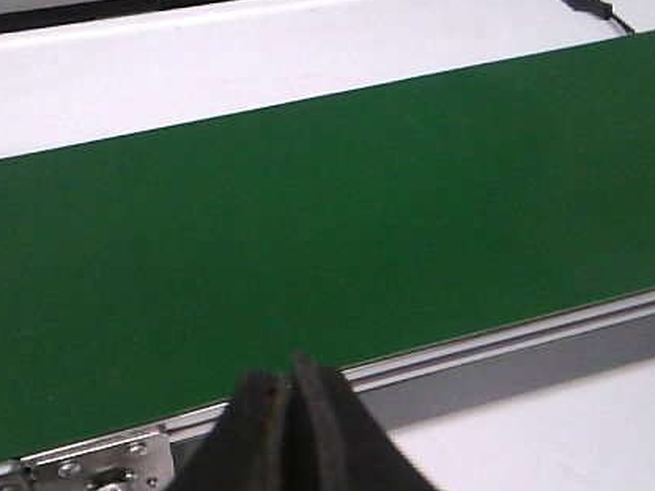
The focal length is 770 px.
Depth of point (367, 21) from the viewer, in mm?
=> 538 millimeters
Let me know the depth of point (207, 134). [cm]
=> 36.9 centimeters
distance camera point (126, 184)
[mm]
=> 347 millimeters
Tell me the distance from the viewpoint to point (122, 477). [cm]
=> 29.2 centimeters
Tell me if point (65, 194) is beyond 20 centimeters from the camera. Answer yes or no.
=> yes
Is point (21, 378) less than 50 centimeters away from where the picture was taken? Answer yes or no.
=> yes
